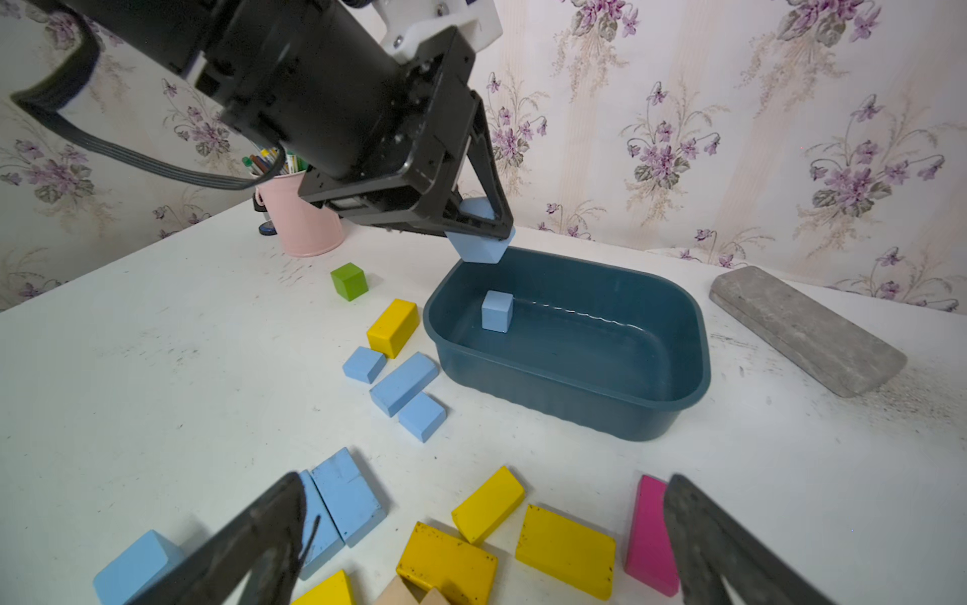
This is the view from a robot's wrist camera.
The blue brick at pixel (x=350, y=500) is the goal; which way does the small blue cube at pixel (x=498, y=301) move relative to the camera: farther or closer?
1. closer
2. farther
1.
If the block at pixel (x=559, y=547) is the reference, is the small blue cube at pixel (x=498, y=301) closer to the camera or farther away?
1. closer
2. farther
2.
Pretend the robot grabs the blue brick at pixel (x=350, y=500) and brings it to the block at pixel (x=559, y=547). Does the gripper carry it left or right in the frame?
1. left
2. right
2.
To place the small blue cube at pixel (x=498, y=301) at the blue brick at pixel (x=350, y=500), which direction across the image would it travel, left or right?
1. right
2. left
2.
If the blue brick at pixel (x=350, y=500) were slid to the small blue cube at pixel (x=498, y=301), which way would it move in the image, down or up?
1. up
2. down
1.
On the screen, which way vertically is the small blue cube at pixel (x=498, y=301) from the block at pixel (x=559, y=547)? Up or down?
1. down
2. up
2.
